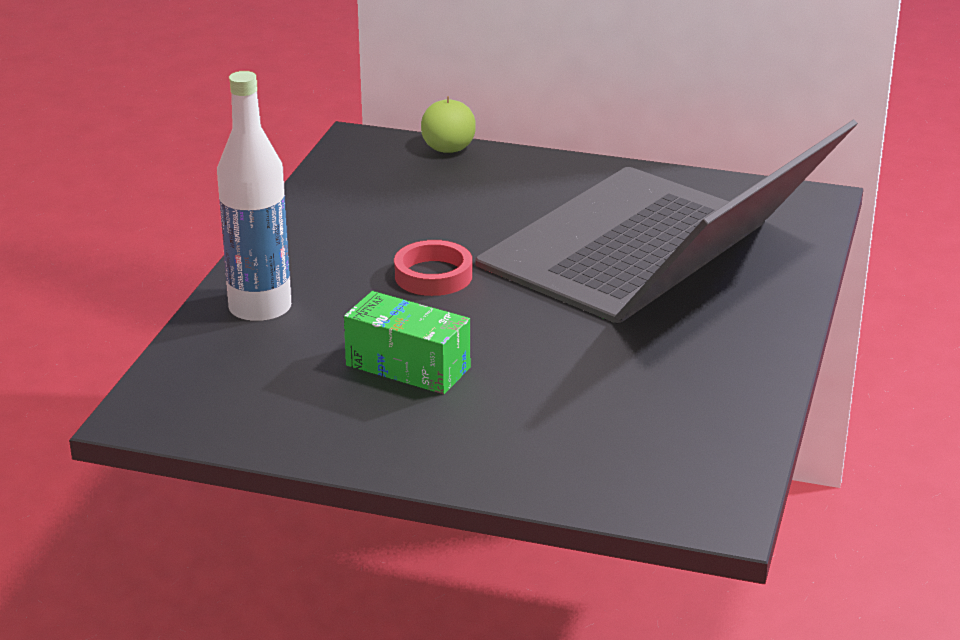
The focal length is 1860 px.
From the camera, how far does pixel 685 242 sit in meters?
2.09

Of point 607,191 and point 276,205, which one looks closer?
point 276,205

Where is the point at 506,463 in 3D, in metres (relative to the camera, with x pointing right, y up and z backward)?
(0.028, -0.153, -1.977)

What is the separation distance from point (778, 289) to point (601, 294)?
0.730 feet

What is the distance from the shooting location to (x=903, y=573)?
276.5 cm

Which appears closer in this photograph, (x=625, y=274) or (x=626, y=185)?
(x=625, y=274)

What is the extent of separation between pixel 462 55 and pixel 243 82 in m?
0.71

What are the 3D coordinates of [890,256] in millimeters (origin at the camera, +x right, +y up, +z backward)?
(792, 122, -3579)

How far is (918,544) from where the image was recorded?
2.82 meters

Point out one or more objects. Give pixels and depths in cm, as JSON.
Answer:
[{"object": "laptop", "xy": [638, 234], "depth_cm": 237.9}]

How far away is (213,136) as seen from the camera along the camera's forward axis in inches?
158.99

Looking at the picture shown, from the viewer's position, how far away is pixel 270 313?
2.23 m

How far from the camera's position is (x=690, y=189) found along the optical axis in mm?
2487

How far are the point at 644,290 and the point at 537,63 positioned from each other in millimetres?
662

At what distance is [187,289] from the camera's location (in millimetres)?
3481

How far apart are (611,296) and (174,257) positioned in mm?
1534

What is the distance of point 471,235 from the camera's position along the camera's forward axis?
2.40 metres

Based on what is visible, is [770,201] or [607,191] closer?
[770,201]
